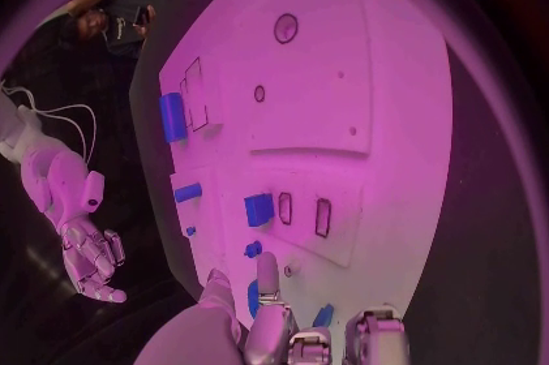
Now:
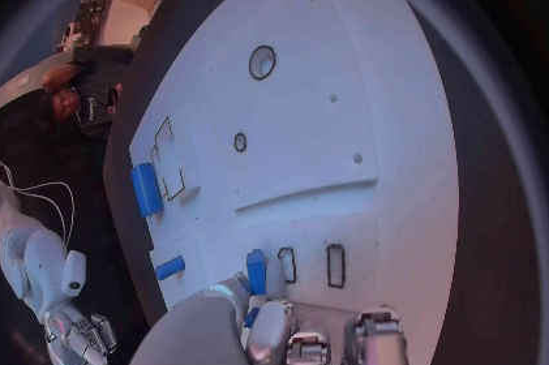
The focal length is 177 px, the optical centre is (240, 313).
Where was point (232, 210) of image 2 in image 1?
[247, 151]
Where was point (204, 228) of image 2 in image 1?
[221, 162]
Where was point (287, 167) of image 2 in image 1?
[295, 125]
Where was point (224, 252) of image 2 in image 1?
[237, 185]
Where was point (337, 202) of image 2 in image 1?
[333, 164]
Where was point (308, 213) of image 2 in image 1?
[308, 167]
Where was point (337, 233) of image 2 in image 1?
[327, 190]
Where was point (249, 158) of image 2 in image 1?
[266, 109]
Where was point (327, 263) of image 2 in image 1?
[316, 214]
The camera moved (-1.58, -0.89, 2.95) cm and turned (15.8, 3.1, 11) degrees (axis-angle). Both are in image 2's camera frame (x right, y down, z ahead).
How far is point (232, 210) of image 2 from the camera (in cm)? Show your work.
In image 1: (247, 151)
Lens distortion: too large to triangulate
Depth ~ 15.0 cm
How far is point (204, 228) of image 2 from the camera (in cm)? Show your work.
In image 1: (221, 162)
Lens distortion: too large to triangulate
Depth ~ 18.4 cm
